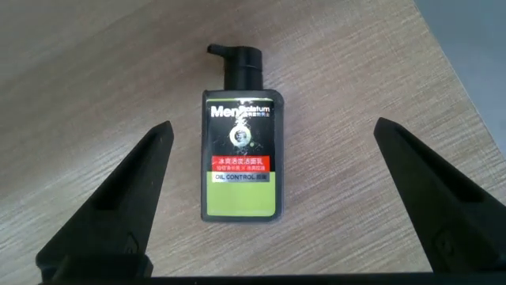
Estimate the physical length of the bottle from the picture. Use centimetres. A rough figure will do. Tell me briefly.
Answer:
Maybe 13 centimetres.
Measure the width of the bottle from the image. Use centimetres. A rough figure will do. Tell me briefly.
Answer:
Just about 6 centimetres.
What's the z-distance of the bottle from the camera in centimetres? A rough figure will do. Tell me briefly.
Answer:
Roughly 19 centimetres.
